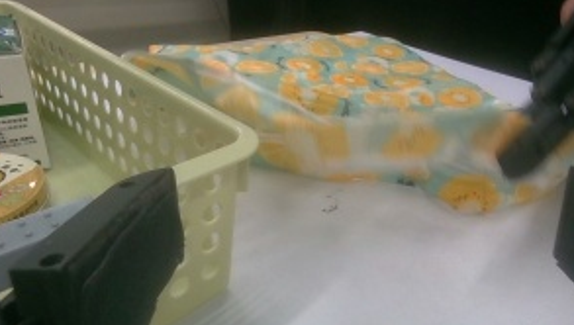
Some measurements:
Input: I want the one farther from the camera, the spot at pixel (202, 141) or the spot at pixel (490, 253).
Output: the spot at pixel (490, 253)
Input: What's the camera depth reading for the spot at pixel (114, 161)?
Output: 269 millimeters
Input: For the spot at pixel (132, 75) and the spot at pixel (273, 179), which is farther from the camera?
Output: the spot at pixel (273, 179)
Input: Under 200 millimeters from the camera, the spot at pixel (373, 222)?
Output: no
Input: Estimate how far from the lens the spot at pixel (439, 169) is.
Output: 280 millimeters
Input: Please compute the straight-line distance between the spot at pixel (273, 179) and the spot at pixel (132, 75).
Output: 116 millimeters
